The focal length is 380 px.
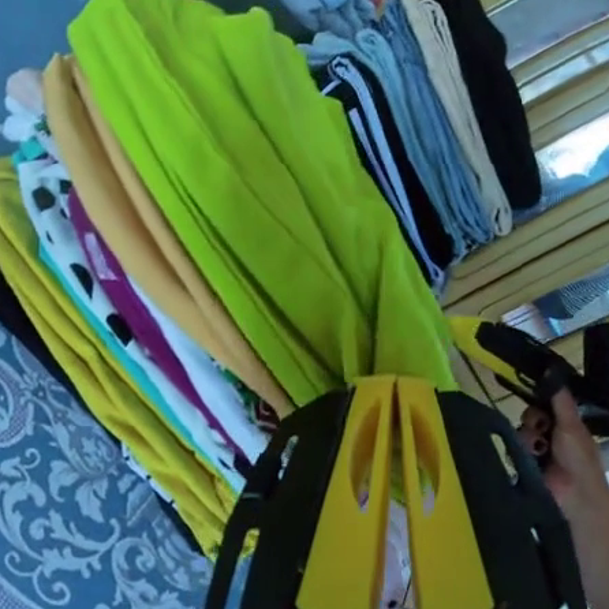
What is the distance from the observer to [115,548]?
0.733 feet

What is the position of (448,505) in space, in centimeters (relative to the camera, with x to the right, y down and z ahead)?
(2.9, 4.2, 6.9)

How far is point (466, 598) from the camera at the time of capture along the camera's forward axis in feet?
0.160

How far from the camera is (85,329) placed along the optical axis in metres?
0.233

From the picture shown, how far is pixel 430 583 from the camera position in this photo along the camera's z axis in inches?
2.11

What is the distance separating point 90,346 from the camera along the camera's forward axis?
23.0 centimetres

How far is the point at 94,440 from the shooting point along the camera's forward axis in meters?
0.262

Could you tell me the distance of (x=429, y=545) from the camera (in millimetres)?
61

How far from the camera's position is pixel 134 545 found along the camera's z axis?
0.773ft

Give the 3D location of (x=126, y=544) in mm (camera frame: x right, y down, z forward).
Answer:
(-140, 161, 232)

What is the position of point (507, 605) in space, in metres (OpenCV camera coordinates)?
(0.033, 0.051, 0.045)

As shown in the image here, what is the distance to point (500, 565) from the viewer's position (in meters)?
0.053

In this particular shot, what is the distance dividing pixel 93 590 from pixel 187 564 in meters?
0.084
